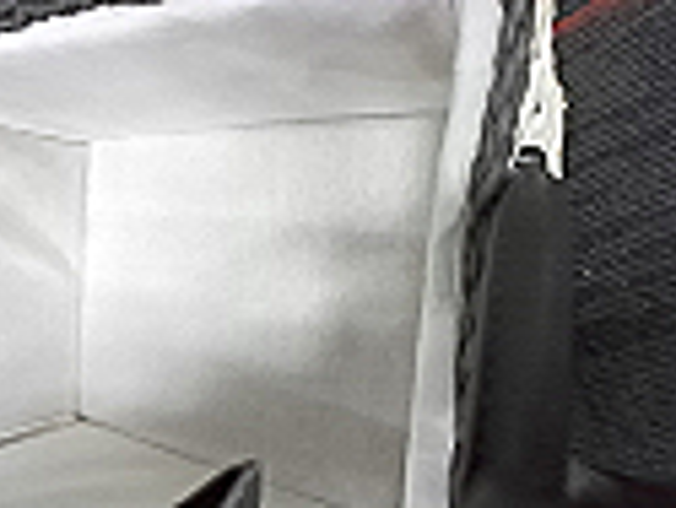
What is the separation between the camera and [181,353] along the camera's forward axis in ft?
1.182

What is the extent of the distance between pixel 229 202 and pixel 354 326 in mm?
126

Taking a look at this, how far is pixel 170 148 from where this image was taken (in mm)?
345

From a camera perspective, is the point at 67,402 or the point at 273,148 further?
the point at 67,402

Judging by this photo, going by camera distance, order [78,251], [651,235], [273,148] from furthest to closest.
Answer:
1. [78,251]
2. [273,148]
3. [651,235]

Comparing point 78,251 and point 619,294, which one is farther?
point 78,251

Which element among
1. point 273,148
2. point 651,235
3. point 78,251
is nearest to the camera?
point 651,235

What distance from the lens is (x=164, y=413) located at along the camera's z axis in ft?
1.200

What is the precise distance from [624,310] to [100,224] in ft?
1.220

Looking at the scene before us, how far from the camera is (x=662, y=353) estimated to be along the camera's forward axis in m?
0.235

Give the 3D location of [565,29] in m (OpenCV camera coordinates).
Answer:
(0.125, -0.124, 0.259)

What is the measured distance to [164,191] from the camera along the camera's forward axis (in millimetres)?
352

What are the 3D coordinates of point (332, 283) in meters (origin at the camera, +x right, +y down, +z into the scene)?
(-0.003, 0.019, 0.299)

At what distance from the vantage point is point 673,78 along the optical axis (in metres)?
0.236

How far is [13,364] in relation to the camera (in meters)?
0.350

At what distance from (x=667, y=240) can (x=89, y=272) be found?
0.402 m

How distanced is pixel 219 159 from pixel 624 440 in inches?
11.68

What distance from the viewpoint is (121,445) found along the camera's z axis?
36.1 centimetres

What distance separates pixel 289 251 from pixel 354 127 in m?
0.090

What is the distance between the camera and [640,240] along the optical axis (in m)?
0.241

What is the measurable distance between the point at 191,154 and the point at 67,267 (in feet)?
0.475

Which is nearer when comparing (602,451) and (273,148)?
(602,451)

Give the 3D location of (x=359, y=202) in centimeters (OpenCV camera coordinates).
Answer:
(1.3, -3.1, 28.8)
